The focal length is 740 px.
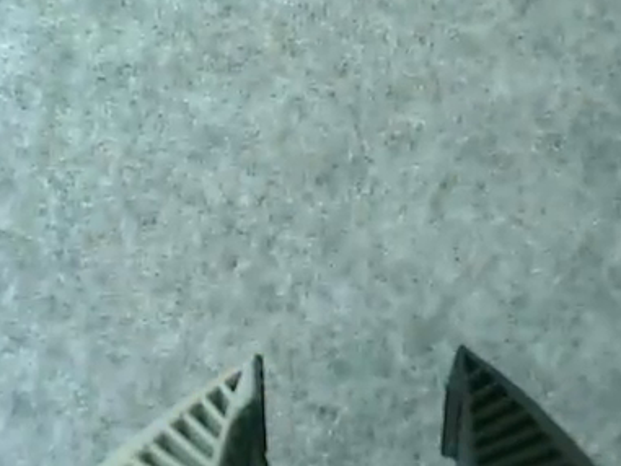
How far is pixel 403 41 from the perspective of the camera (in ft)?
0.555

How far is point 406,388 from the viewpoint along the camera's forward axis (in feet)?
0.510

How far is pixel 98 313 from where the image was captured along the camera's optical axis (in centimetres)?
15.7

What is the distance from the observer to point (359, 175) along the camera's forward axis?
0.532 ft

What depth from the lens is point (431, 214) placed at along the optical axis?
162mm

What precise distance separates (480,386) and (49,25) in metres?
0.119

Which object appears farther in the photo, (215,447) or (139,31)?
(139,31)

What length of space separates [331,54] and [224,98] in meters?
0.026

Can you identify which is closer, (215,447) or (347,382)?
(215,447)

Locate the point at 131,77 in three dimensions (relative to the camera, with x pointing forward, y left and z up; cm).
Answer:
(16.4, 3.9, 3.3)

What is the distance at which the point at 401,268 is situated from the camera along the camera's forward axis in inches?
6.28

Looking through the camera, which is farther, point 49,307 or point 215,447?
point 49,307

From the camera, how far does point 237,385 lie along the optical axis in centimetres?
11.6

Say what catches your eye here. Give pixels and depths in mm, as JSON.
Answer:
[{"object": "grey carpet", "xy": [351, 90], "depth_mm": 165}]

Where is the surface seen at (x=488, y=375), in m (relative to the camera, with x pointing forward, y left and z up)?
(0.120, -0.029, -0.023)

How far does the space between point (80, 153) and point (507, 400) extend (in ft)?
0.336

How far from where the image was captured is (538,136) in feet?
0.547

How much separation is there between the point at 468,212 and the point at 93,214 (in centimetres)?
8.1
